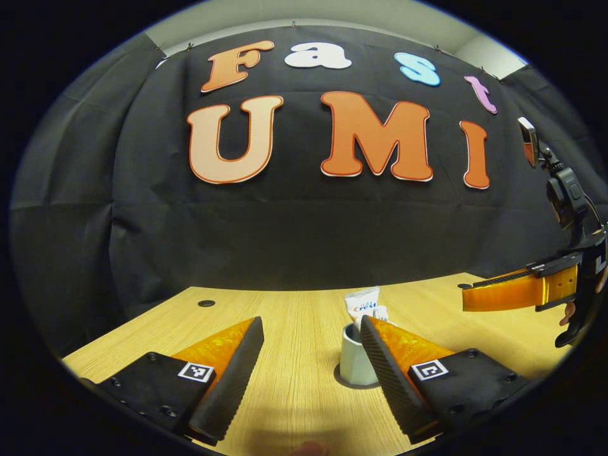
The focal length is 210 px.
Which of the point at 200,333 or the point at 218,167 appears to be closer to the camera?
the point at 200,333

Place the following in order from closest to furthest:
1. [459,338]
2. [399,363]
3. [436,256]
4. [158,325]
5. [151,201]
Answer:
[399,363] → [459,338] → [158,325] → [151,201] → [436,256]

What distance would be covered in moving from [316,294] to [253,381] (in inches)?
16.30

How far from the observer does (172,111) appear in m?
0.48

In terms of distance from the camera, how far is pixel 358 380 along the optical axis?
0.22m

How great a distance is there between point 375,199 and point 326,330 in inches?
17.09

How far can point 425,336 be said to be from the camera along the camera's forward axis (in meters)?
0.33

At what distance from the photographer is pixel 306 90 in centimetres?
49.0

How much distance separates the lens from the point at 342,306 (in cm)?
53.9

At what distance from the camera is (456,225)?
1.988 feet

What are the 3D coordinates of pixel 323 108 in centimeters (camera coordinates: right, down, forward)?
(5.6, -40.3, 50.4)

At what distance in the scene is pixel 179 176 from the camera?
0.54m

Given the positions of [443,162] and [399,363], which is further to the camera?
[443,162]

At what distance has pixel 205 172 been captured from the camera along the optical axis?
1.745 feet

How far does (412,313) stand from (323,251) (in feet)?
1.11

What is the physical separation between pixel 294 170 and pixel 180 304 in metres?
0.58

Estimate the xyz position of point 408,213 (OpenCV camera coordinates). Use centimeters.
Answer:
(33.8, -5.4, 59.2)

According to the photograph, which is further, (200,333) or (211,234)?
(211,234)

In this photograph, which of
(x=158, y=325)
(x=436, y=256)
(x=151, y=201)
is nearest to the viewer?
(x=158, y=325)

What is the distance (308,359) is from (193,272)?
1.663 ft

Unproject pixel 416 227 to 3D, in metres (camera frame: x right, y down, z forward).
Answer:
(0.375, -0.005, 0.604)

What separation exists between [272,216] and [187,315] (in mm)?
410

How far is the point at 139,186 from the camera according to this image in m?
0.47
